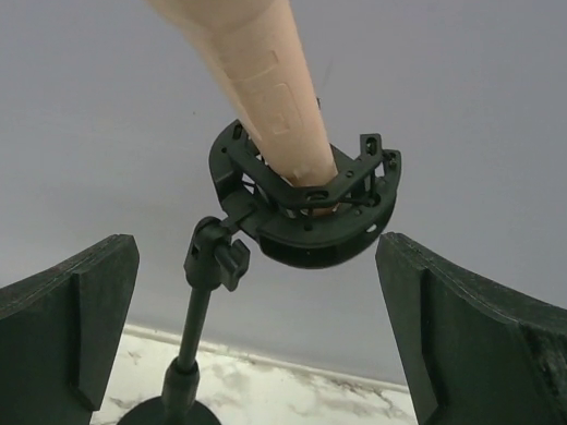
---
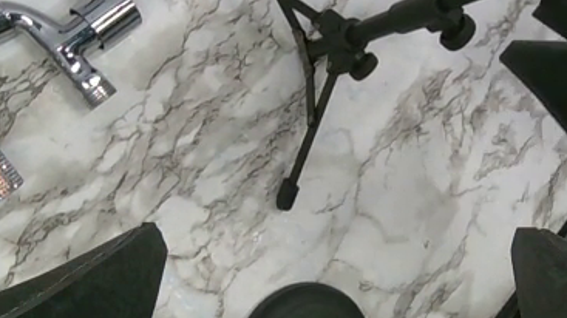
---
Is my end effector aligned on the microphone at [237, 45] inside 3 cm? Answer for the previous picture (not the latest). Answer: no
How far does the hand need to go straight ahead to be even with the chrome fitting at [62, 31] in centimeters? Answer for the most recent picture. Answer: 19.6
